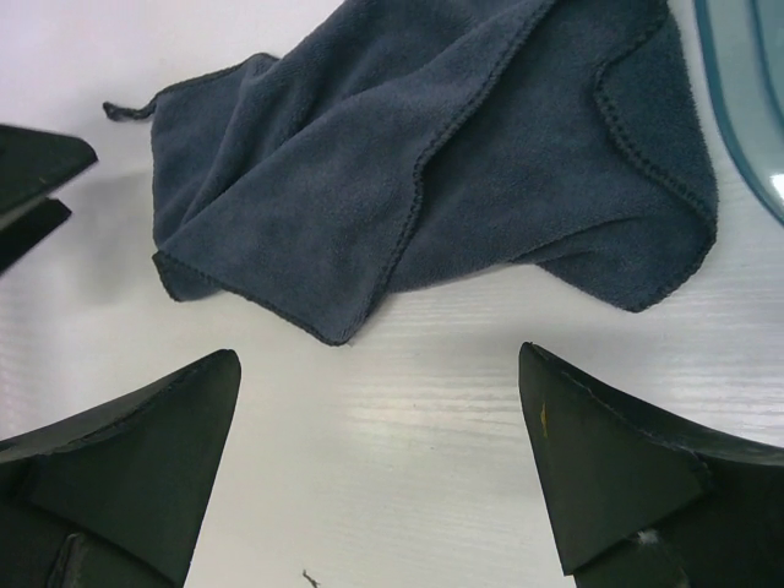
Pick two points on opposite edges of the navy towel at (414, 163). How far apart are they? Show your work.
Physical size ~ 27.8 cm
Edges: (154, 193), (700, 132)
Size in the image = sqrt((700 - 154)**2 + (193 - 132)**2) = 549 px
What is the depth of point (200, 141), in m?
0.272
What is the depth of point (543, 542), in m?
0.218
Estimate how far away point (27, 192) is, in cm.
20.7
